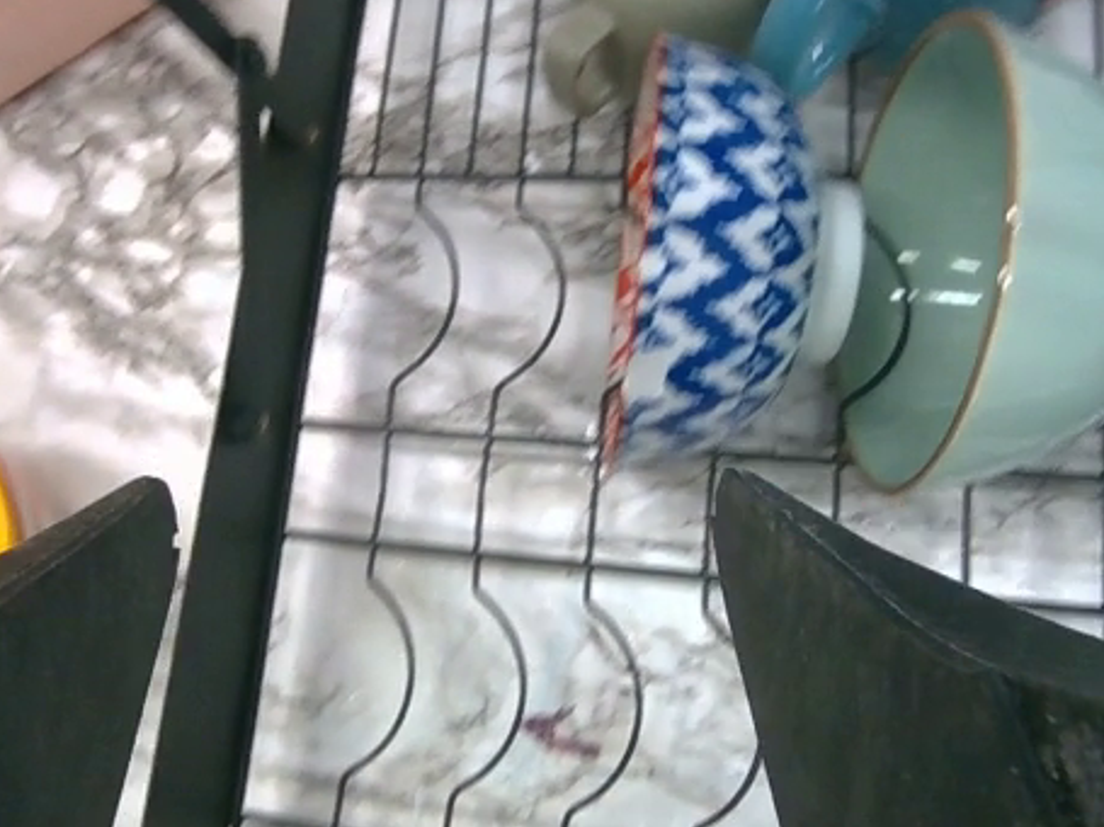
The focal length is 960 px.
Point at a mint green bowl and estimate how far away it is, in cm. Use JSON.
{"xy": [1063, 263], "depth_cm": 18.6}
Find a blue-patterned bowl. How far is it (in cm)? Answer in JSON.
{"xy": [733, 292], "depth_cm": 20.9}
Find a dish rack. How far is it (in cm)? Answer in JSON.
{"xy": [459, 723], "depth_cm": 31.2}
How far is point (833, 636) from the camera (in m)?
0.098
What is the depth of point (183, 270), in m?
0.375
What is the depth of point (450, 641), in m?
0.319
